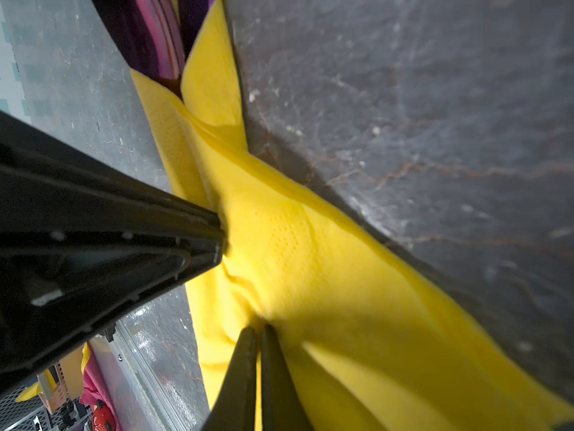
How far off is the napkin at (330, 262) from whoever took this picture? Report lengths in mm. Approx. 69 millimetres
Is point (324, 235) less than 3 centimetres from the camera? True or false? False
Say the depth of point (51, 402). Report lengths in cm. Approx. 55.8 centimetres
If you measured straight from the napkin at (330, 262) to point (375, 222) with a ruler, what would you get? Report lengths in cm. Approx. 1.5 centimetres
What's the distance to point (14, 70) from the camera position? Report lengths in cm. Approx. 38.7 centimetres
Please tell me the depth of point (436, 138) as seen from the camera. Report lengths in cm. Approx. 5.2 centimetres
